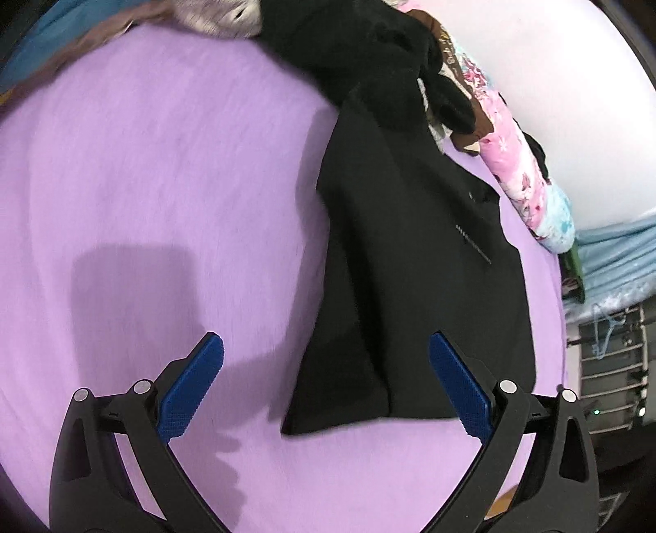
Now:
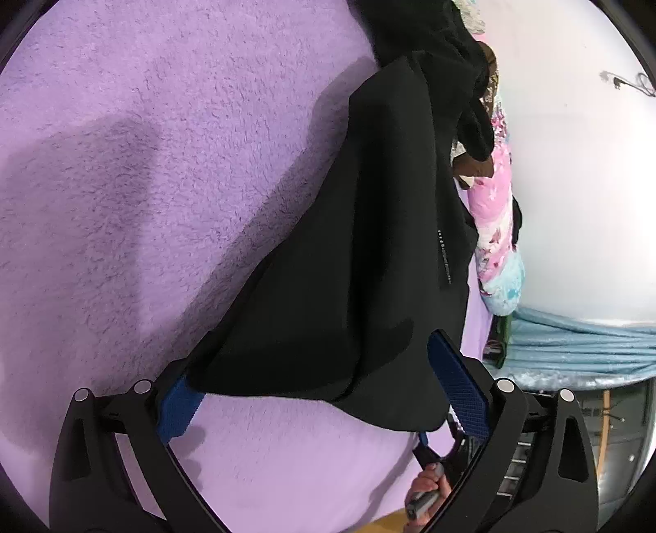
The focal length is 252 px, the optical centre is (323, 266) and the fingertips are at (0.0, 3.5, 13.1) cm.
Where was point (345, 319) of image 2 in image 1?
[366, 362]
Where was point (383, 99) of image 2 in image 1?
[338, 183]
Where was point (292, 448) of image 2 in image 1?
[382, 459]
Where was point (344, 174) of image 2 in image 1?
[335, 261]
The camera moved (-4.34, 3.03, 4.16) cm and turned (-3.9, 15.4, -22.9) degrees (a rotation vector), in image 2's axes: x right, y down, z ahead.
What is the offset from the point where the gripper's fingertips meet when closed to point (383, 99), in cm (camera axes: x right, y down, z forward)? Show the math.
In image 1: (338, 183)
Lens distortion: too large to triangulate
Depth ≈ 12.9 cm
Right of the camera ≈ 3.8 cm
Down from the camera ≈ -10.4 cm
Offset = (right, down, depth) - fingertips = (3.8, -10.4, 12.9) - (0.0, 3.5, 13.1) = (3.8, -13.9, -0.2) cm
Between the fingers? no
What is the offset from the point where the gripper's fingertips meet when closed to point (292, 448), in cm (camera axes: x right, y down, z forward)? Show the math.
In image 1: (382, 459)
Lens distortion: noticeable, but triangulation still works here
Corrected for the turn = (382, 459) rotated by (3.9, -15.4, 22.9) degrees = (241, 430)
Shift in x = 241 - 292 = -51 px
Pixels from centre = 241 - 323 = -82 px
Depth = (focal length · move right - pixels from centre · move ahead) / shift = (252 · (-4.34) - (-82) · 4.16) / (-51) = (-1093.68 - (-341.12)) / (-51) = -752.56 / (-51) = 14.8 cm
Right of the camera ≈ -2.3 cm
Down from the camera ≈ 13.3 cm
Offset = (right, down, depth) - fingertips = (-2.3, 13.3, 14.8) - (0.0, 3.5, 13.1) = (-2.3, 9.8, 1.7) cm
Between the fingers? no
